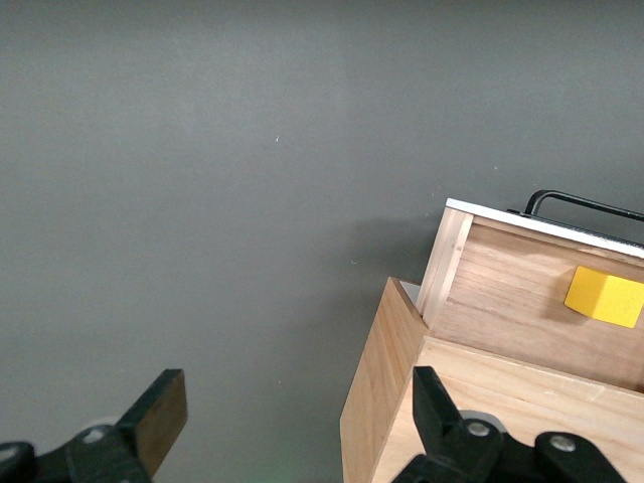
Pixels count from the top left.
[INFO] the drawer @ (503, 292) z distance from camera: 17.8 inches
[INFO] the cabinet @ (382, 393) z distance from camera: 17.6 inches
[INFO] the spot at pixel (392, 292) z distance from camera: 21.1 inches
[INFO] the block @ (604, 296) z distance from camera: 15.9 inches
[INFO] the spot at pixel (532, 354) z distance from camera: 18.4 inches
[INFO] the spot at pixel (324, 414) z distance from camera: 24.8 inches
